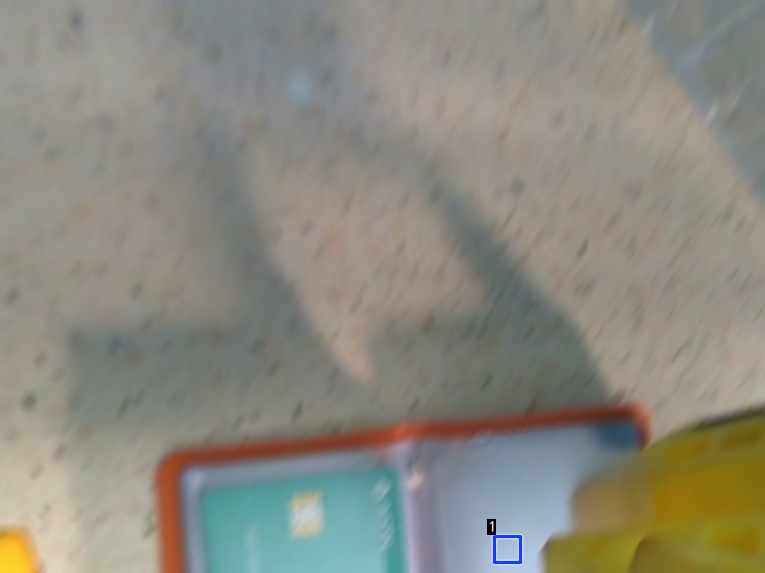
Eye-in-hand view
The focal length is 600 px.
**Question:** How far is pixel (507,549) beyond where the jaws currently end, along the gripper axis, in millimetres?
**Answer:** approx. 61 mm

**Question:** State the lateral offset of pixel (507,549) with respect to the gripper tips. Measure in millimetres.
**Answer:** right: 51 mm

